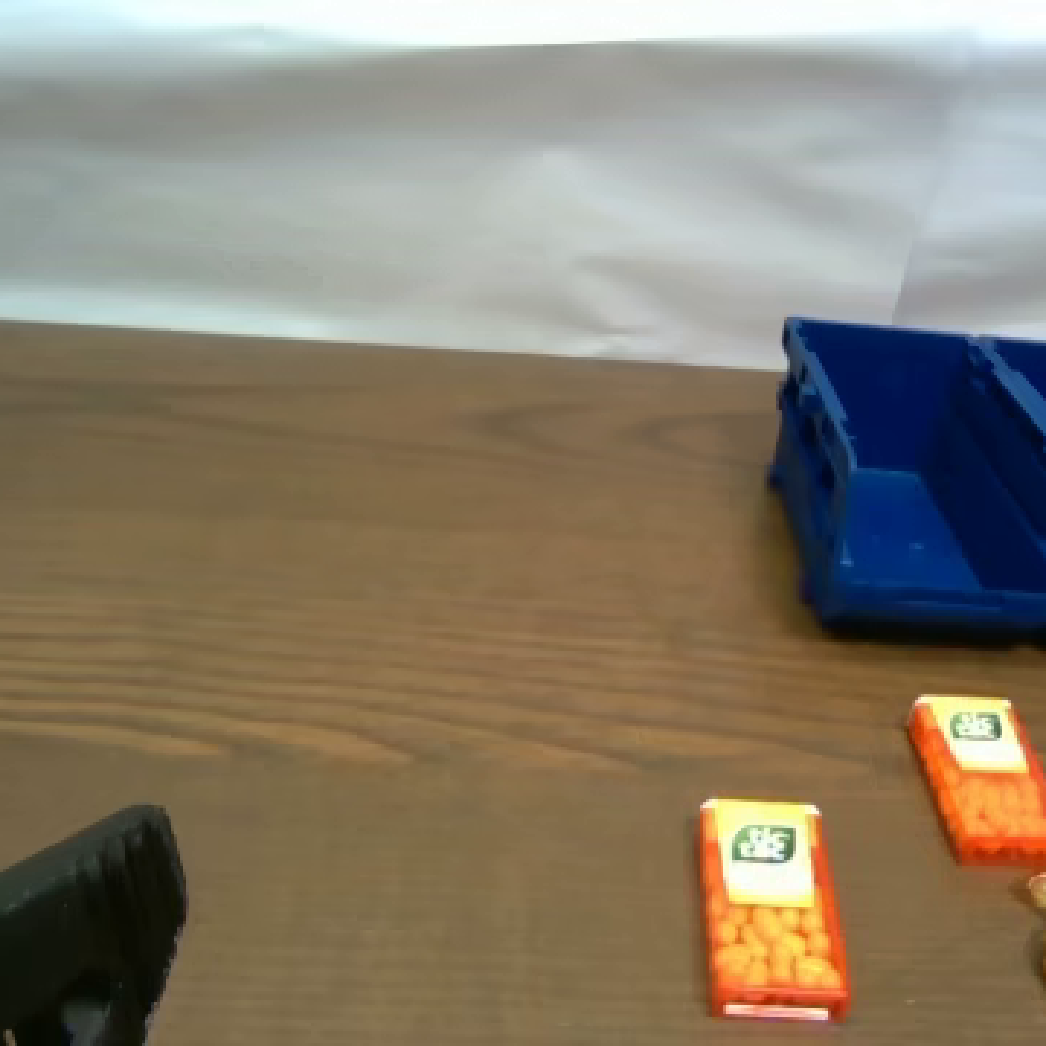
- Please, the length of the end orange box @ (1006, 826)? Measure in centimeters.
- It comes to about 6.3 cm.
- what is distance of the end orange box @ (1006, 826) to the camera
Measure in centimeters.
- I'd say 30.7 cm.
